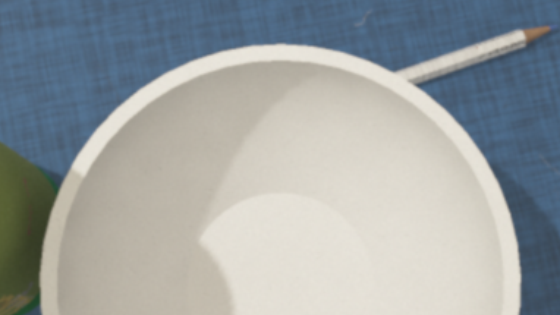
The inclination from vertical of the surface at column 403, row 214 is 39°.
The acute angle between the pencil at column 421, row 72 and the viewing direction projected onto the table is 70°.
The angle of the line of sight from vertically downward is 12°.
